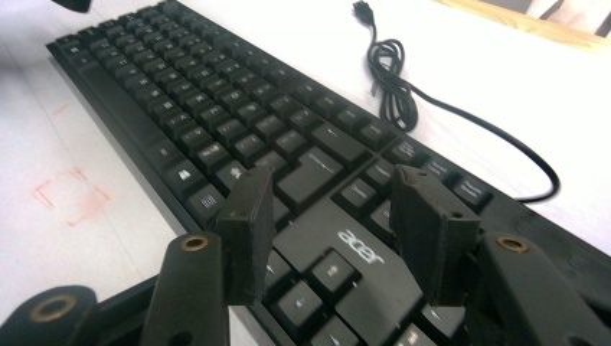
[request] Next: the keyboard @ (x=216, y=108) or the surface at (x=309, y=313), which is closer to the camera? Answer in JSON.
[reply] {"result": "surface at (x=309, y=313)"}
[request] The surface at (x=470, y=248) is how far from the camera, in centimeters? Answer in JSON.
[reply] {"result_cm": 7.1}
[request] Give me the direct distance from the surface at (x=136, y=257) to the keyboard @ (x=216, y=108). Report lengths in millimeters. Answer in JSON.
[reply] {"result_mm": 98}
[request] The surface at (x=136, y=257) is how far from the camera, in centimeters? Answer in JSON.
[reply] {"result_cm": 15.7}
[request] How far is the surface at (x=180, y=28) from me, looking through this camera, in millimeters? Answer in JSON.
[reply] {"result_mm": 277}
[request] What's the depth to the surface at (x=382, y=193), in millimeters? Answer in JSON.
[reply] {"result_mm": 157}
